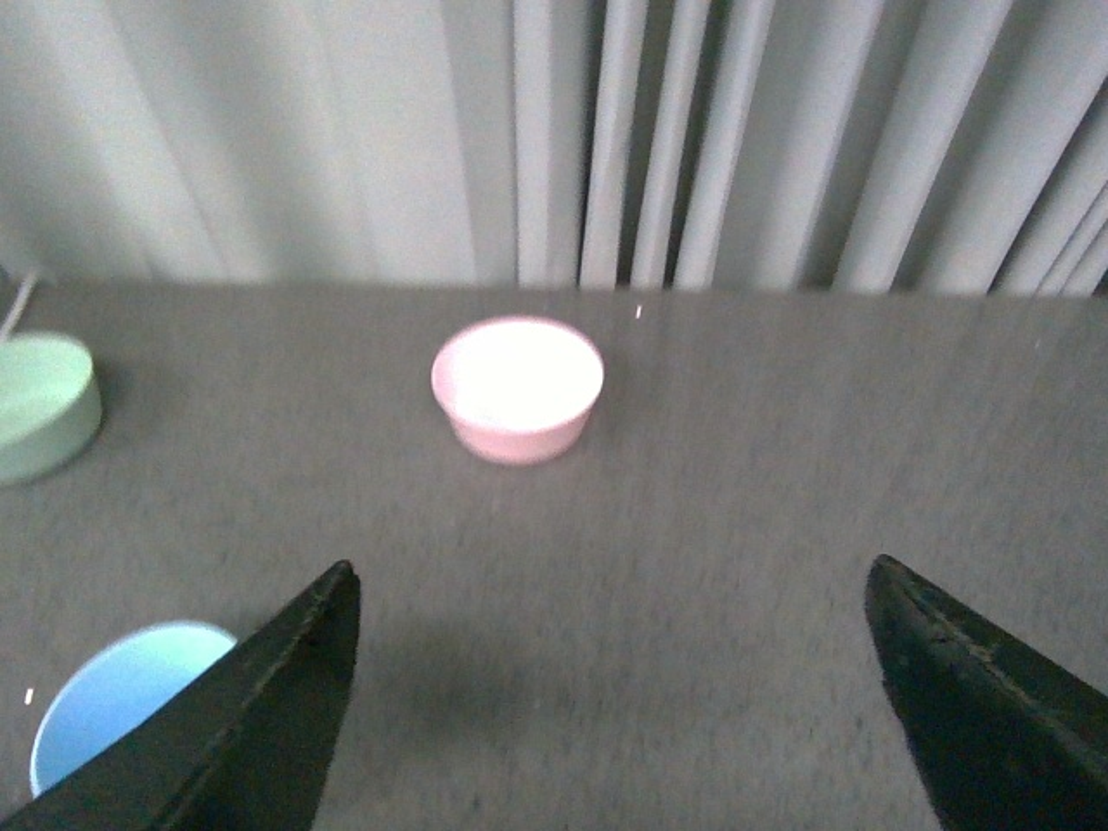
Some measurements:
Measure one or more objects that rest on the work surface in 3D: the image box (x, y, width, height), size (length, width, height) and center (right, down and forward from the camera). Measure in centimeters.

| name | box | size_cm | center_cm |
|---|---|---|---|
| pink bowl | [431, 317, 173, 147] | [11.7, 11.5, 4.3] | [-2.4, -1.5, 50.0] |

